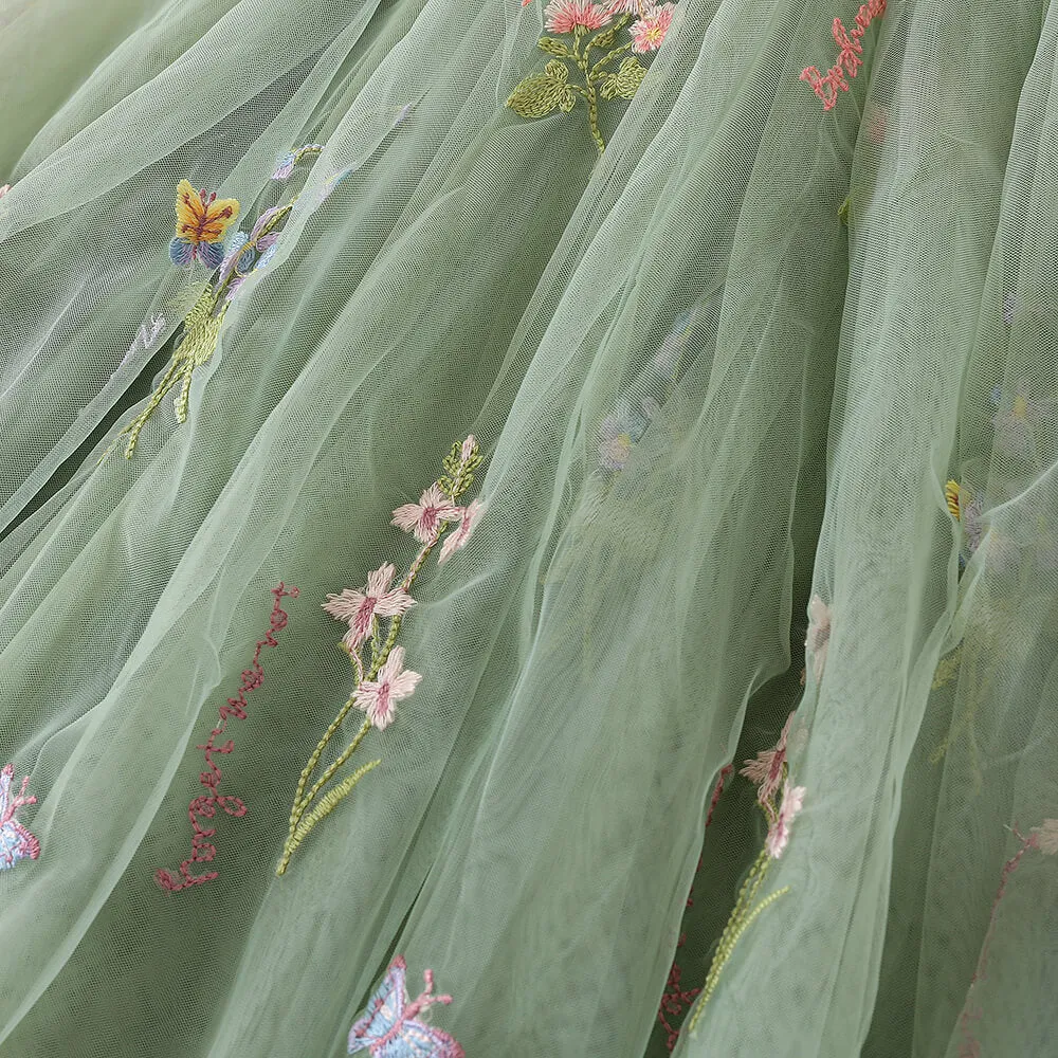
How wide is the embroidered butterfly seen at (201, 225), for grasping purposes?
~0.023 m.
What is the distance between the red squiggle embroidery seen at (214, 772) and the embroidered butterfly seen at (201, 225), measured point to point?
~0.197 m.
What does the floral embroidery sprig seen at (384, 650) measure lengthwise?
~0.132 m.
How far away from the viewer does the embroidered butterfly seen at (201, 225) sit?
~0.567 m.
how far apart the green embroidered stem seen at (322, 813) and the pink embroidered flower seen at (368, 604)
~0.061 m.
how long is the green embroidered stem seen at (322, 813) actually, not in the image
~0.041 m.
